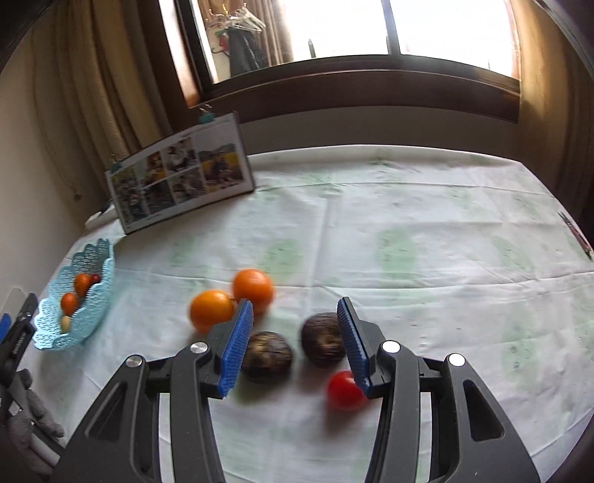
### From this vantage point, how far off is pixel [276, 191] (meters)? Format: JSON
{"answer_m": 0.351}

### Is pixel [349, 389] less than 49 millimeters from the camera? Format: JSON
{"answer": false}

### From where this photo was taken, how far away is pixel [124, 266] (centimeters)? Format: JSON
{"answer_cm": 29.7}

